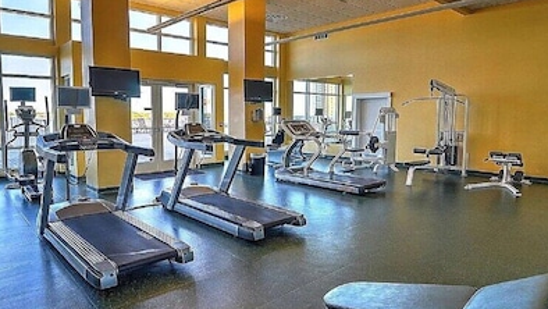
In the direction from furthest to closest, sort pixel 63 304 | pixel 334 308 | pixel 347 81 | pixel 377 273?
1. pixel 347 81
2. pixel 377 273
3. pixel 63 304
4. pixel 334 308

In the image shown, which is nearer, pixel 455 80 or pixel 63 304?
pixel 63 304

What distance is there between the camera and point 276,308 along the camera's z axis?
2840 millimetres

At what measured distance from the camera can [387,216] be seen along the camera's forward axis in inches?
209

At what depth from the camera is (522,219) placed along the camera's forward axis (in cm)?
525

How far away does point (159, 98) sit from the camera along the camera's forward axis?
8904 mm

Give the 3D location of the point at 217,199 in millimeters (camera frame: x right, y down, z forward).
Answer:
(-803, 631, 5488)

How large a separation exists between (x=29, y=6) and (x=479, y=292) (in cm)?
899

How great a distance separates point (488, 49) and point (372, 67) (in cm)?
284

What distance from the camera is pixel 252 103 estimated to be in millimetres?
8447

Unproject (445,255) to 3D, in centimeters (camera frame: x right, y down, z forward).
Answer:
(168, 98, 390)

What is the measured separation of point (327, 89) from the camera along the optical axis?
1346 cm

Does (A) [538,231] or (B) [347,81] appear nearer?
(A) [538,231]

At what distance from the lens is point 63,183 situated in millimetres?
7323

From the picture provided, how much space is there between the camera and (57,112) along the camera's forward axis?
7.93 m

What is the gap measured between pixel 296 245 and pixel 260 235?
1.31ft

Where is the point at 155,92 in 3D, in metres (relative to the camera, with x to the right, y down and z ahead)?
(-2.76, -1.44, 8.83)

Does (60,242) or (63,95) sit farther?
(63,95)

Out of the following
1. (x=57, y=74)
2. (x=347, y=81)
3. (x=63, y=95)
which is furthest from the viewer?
(x=347, y=81)

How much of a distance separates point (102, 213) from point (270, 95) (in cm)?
488

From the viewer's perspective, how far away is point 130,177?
14.6 ft

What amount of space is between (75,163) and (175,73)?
295cm

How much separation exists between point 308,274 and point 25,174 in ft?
17.3
